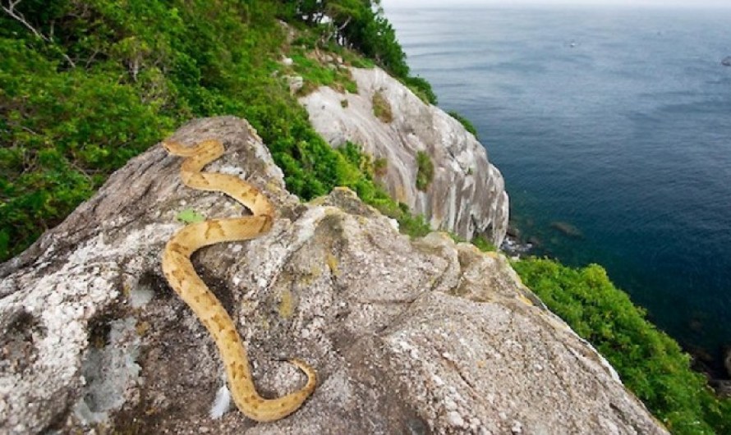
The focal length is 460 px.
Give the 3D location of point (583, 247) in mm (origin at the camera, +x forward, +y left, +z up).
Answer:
(49656, -23572, -3241)

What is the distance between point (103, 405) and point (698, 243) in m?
56.3

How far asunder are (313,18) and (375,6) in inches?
387

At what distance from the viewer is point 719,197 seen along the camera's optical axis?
53.9 m

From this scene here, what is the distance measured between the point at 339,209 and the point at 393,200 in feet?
61.6

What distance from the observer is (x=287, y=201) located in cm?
862

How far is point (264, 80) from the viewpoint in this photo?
79.3 feet

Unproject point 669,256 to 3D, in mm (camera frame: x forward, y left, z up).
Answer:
(46094, -30535, -3915)

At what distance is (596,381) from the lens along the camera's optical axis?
662 cm

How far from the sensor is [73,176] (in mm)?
10242

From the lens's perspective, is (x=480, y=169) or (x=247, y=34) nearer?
(x=247, y=34)

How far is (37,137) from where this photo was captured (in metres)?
10.0

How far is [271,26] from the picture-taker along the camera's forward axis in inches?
1416

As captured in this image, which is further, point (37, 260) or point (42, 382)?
point (37, 260)

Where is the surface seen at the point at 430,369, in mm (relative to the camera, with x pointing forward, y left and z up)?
(5871, -835, -1947)

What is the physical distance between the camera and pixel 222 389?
5.84 m

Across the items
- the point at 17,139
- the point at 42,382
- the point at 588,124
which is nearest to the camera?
the point at 42,382

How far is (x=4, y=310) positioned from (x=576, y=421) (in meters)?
7.43

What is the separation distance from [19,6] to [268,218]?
1224 centimetres

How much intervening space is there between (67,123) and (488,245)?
36.9 meters

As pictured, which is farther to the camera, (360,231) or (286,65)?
(286,65)

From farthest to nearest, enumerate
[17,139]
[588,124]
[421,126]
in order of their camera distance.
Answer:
[588,124] > [421,126] > [17,139]

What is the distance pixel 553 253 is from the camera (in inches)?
1975
